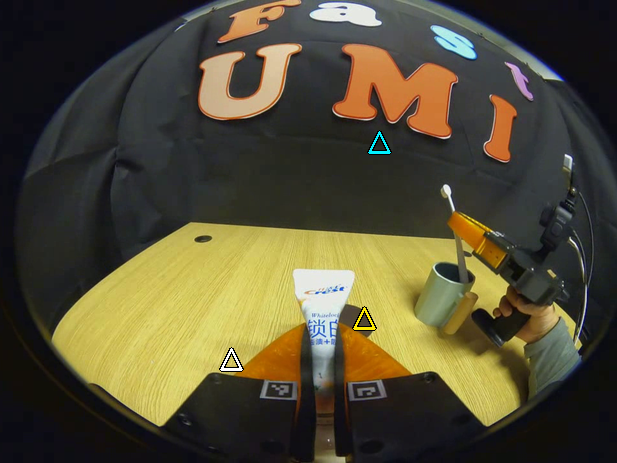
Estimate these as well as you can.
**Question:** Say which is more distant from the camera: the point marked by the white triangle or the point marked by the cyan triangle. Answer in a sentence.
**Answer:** Between the point marked by the white triangle and the point marked by the cyan triangle, the more distant from the lens is the point marked by the cyan triangle.

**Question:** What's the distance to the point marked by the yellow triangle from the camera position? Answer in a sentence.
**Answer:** The point marked by the yellow triangle has a depth from the camera of 33 cm.

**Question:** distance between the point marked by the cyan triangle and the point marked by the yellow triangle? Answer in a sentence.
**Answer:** Between the point marked by the cyan triangle and the point marked by the yellow triangle, the distance is 57 cm.

